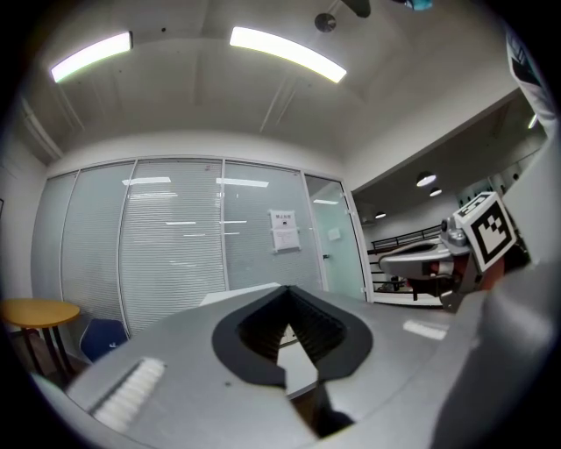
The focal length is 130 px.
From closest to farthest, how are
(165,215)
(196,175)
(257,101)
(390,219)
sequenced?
(165,215), (196,175), (257,101), (390,219)

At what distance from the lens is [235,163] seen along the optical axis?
1.471 meters

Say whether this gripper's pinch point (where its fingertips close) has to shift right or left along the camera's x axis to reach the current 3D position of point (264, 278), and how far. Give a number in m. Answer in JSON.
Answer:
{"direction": "left", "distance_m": 0.165}

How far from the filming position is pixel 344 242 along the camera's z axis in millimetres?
2161

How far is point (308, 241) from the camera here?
1.566 metres

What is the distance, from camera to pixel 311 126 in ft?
7.047

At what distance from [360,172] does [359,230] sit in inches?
39.45

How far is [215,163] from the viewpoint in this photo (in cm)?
137.4

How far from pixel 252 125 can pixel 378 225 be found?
21.780 ft

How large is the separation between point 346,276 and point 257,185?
207.1 centimetres

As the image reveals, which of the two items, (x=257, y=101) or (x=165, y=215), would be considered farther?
(x=257, y=101)

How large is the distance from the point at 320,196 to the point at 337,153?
120.2cm

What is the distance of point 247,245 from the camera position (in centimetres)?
127.0

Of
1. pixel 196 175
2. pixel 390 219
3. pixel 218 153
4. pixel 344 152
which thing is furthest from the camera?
pixel 390 219

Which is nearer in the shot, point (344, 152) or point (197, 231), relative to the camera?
point (197, 231)

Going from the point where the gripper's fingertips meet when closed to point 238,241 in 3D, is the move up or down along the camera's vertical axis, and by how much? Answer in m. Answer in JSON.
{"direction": "down", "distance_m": 0.134}

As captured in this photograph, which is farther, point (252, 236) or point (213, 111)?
point (213, 111)

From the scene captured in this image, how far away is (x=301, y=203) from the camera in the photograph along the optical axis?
1.683 m

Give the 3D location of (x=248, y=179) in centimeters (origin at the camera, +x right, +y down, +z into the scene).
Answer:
(-37.2, -50.8, 148.2)

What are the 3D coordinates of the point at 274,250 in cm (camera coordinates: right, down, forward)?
(-5.7, 29.5, 136.8)

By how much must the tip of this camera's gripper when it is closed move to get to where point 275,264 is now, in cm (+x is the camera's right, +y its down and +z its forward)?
(-5.5, 38.2, 121.7)

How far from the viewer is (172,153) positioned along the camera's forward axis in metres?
1.172

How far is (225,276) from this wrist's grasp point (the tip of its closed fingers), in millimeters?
1179

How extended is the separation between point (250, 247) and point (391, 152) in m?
2.297

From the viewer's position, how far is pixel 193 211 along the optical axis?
3.755ft

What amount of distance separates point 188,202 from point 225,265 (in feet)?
2.368

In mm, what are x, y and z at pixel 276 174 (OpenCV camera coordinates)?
(-47, -635, 1663)
